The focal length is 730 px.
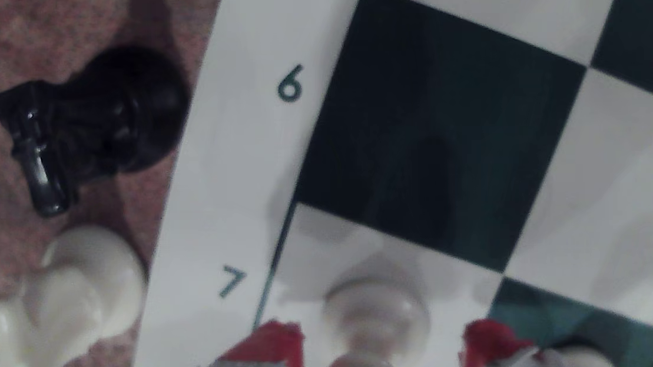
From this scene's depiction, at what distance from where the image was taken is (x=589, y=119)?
0.359 ft

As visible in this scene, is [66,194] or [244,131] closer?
[66,194]

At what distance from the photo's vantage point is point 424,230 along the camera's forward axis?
0.389ft

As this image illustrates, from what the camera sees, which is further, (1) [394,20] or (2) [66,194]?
(1) [394,20]

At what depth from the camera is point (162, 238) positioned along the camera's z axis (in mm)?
125

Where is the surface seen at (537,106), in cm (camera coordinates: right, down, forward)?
(3.3, -1.2, 11.0)

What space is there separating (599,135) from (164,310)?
0.269ft

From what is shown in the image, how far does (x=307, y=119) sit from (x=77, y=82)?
0.125ft

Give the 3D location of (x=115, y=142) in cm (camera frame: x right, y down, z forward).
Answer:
(-3.2, -0.6, 10.4)

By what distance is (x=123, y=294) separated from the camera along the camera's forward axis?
12.4 centimetres

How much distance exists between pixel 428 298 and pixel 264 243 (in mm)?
29

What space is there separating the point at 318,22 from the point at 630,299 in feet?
0.232

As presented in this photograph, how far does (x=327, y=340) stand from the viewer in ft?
0.405

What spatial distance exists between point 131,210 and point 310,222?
3.3 centimetres

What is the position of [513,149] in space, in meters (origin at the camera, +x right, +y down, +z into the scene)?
(0.029, -0.006, 0.113)

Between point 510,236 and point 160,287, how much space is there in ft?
0.205

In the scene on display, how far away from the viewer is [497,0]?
107 mm

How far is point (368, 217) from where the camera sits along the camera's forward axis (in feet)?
0.391

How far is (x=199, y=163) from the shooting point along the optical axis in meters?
0.121

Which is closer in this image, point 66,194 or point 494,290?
point 66,194

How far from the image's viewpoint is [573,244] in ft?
0.378
